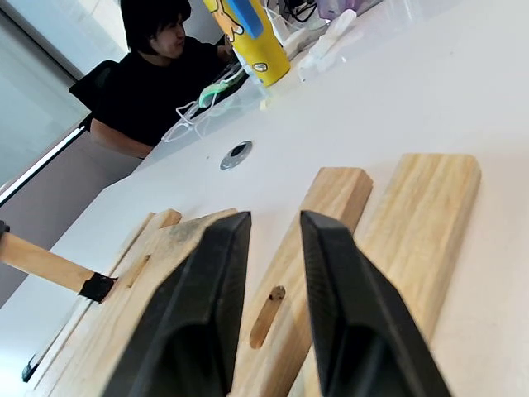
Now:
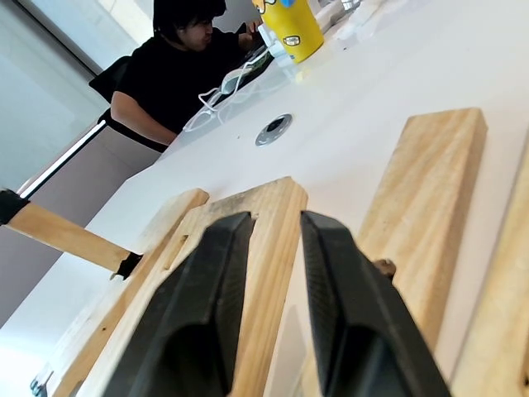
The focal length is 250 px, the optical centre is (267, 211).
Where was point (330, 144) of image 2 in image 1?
[275, 178]
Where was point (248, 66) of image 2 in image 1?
[224, 83]
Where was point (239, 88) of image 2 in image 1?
[215, 103]
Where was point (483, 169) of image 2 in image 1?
[366, 218]
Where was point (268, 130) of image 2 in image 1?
[231, 154]
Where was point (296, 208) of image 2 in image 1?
hidden
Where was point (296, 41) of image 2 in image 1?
[264, 68]
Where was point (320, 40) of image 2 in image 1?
[286, 67]
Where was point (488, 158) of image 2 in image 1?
[372, 208]
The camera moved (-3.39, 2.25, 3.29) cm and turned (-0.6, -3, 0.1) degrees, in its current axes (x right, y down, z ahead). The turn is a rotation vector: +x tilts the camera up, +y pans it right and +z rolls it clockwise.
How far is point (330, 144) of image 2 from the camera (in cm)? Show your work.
In image 1: (275, 178)
Lens distortion: small
Without the rotation = (275, 178) rotated by (0.6, 3, -0.1) degrees = (288, 175)
Parallax in x = 288 - 330 = -42 px
Pixels from centre = 288 - 267 = 21 px
Depth = (focal length × move right - pixels from centre × move ahead) / parallax = (250 × (-3.39) - 21 × 3.29) / (-42) = (-847.5 - 69.09) / (-42) = -916.59 / (-42) = 21.8 cm
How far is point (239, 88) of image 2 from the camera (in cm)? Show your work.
In image 1: (215, 103)
Lens distortion: small
Without the rotation = (215, 103) rotated by (0.6, 3, -0.1) degrees = (228, 101)
Parallax in y = 101 - 88 = 13 px
Pixels from centre = 101 - 211 = -110 px
Depth = (focal length × move down - pixels from centre × move ahead) / parallax = (250 × 2.25 - (-110) × 3.29) / 13 = (562.5 - (-361.9)) / 13 = 924.4 / 13 = 71.1 cm
